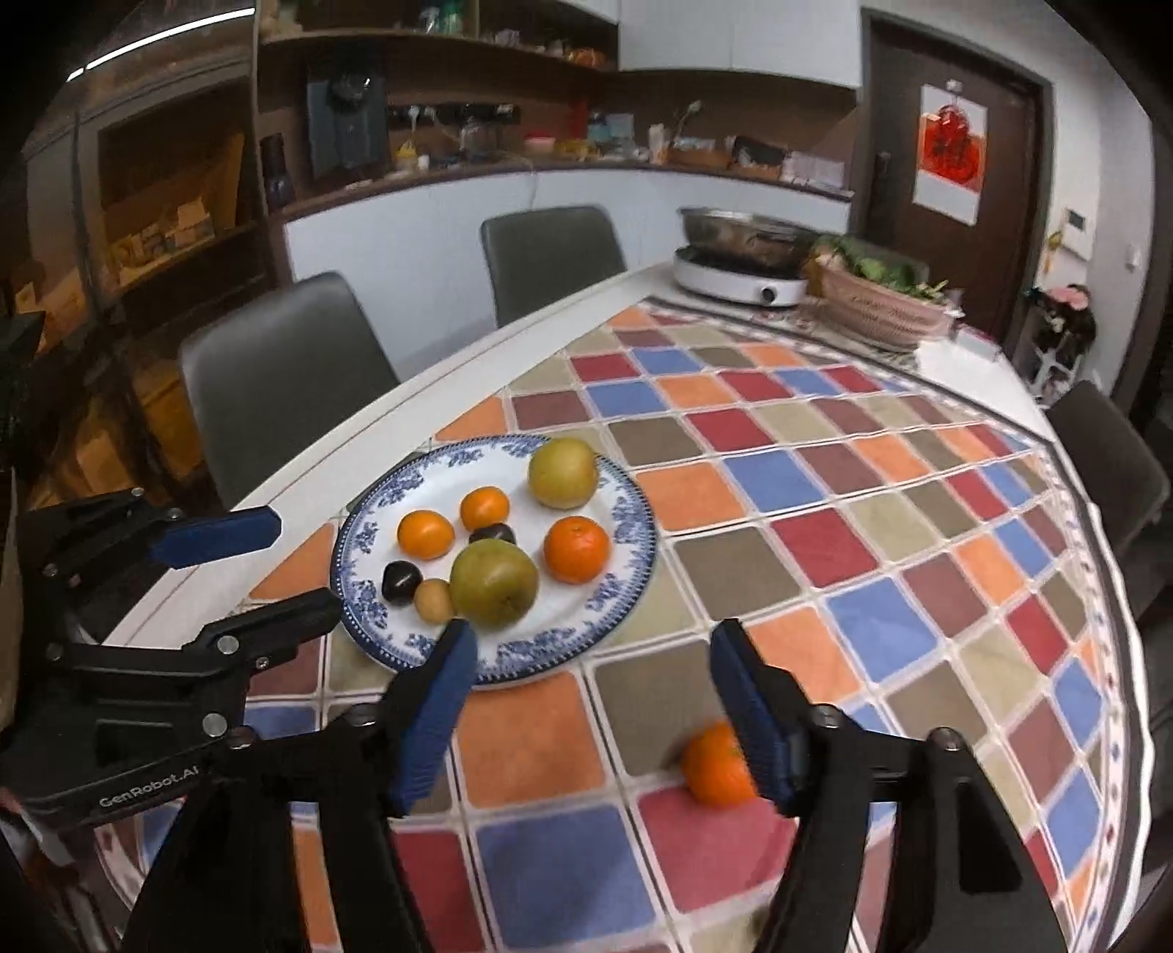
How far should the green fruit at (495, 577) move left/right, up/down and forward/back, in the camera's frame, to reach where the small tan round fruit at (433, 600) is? 39 mm left, 16 mm down, 12 mm forward.
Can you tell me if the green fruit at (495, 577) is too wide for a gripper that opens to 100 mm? No.
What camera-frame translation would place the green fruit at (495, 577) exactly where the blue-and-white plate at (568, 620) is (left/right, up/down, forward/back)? 36 mm right, 27 mm down, 20 mm forward.
